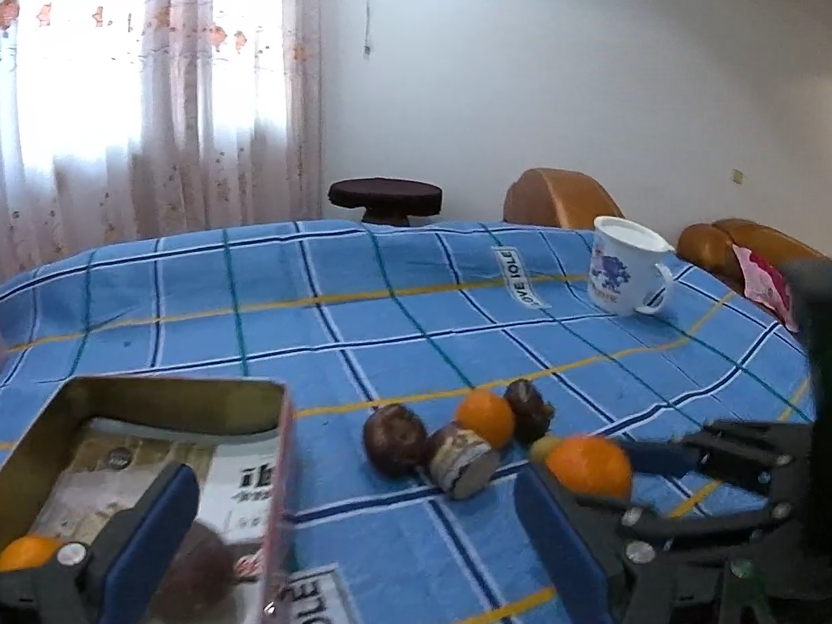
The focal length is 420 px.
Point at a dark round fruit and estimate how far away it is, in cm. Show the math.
Position in the image: (394, 434)
Opposite edges: (376, 411), (414, 468)
Span in pixels = sqrt((414 - 376)^2 + (468 - 411)^2) = 69 px
Real span: about 3.8 cm
Depth = focal length * real span / span in pixels = 420 * 3.8 / 69 = 23.1 cm
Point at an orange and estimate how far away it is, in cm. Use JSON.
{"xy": [485, 413], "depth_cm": 23.0}
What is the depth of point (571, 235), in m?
0.494
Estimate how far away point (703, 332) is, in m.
0.351
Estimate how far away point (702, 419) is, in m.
0.244
